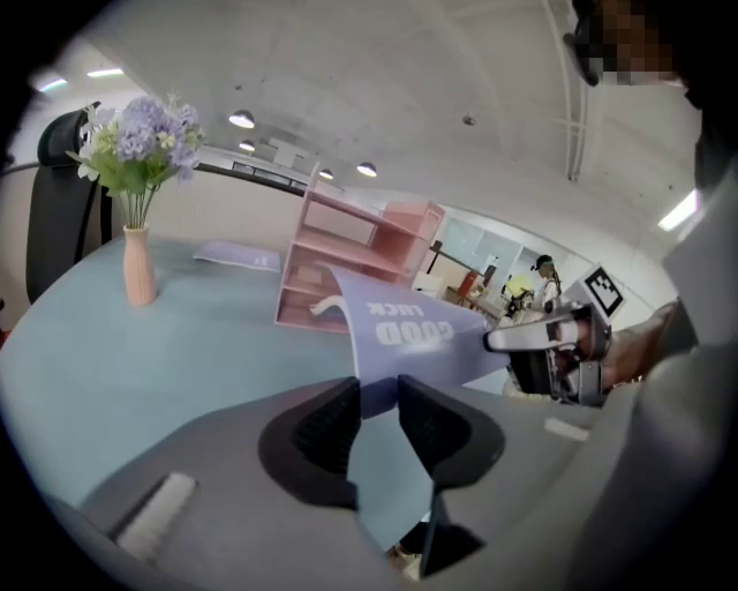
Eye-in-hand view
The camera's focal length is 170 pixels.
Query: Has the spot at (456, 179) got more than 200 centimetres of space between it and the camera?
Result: Yes
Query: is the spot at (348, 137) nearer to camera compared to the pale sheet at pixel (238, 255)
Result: No
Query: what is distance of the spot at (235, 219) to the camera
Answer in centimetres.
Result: I'd estimate 50.1 centimetres.
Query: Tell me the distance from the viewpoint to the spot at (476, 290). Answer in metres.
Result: I'd say 2.059 metres.
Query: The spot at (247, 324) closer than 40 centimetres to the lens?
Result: Yes
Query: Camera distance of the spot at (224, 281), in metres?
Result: Roughly 0.338 metres from the viewpoint.
